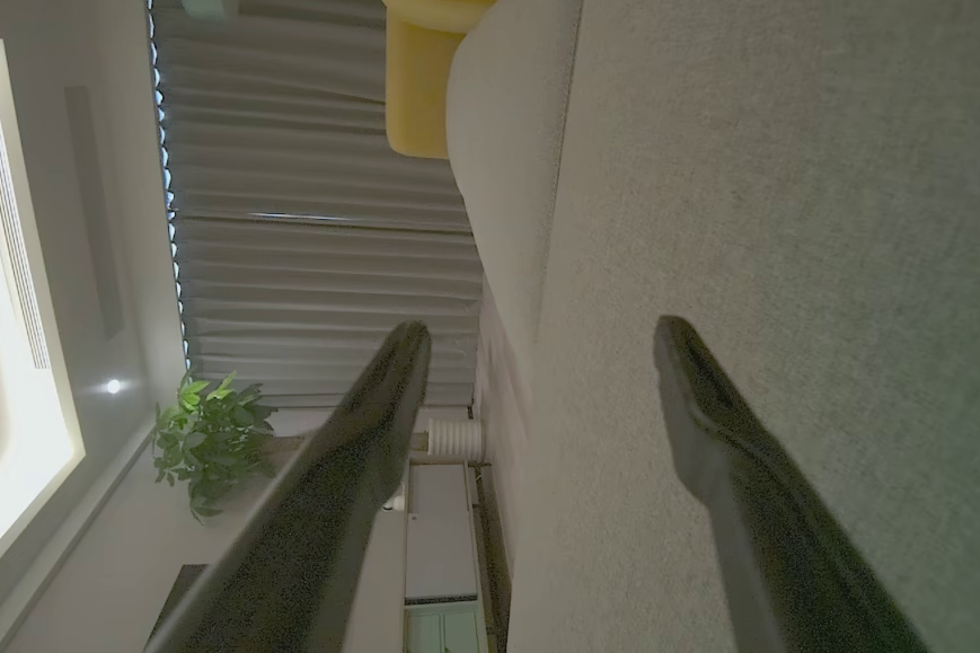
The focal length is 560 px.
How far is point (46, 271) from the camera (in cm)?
287.9
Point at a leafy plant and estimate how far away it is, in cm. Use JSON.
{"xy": [213, 438], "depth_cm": 320.6}
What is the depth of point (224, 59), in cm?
334.3
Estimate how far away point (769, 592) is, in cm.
6.1
